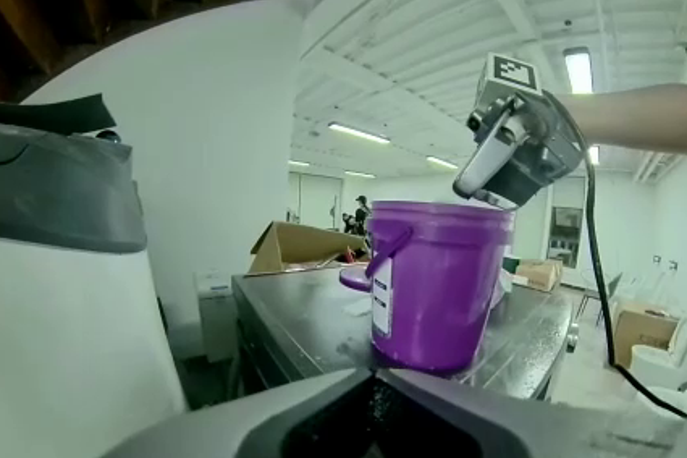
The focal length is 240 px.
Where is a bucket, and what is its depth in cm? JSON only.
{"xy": [434, 271], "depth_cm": 21.4}
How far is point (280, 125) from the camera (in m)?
1.415
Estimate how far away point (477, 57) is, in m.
1.864
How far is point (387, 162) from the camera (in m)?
4.672
